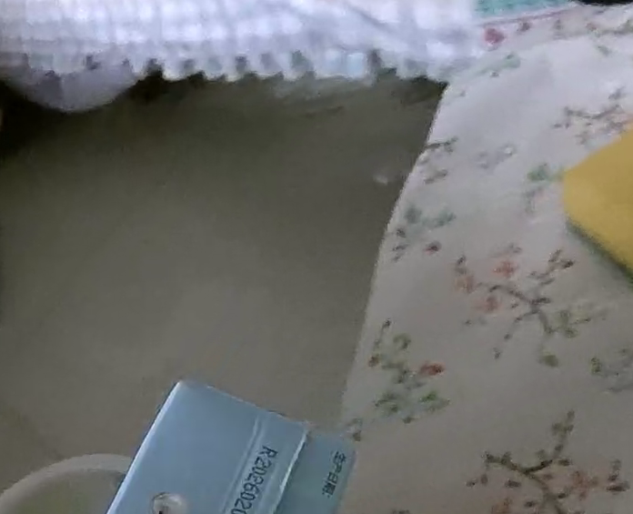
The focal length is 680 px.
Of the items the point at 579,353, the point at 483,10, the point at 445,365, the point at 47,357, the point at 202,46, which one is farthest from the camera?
the point at 47,357

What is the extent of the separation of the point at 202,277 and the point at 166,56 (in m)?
0.287

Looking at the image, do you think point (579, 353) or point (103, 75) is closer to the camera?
point (579, 353)

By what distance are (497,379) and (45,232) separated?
3.300 feet

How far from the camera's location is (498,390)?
0.837 feet

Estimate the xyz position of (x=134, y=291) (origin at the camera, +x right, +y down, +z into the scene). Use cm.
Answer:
(-24.9, 4.5, 90.5)

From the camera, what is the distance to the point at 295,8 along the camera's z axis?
1.874ft

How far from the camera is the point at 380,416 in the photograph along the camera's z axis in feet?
0.894

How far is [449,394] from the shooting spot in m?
0.266

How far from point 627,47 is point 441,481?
238 mm

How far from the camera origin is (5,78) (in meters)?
1.207

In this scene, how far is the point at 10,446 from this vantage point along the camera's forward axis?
2.579ft

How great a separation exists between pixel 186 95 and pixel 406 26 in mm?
769

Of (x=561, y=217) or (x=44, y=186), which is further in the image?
(x=44, y=186)

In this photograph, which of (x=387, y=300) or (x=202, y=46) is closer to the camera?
(x=387, y=300)

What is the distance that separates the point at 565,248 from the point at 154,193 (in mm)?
846

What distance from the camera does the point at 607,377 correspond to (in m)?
0.236

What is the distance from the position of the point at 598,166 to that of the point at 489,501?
14.2cm

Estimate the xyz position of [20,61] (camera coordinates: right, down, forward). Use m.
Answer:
(-0.483, -0.348, 1.041)

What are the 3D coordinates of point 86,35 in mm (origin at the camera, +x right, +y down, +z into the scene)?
(-297, -309, 850)

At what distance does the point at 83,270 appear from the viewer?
980mm

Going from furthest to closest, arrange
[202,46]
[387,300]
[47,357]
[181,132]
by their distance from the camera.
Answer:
1. [181,132]
2. [47,357]
3. [202,46]
4. [387,300]

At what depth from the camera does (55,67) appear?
968mm
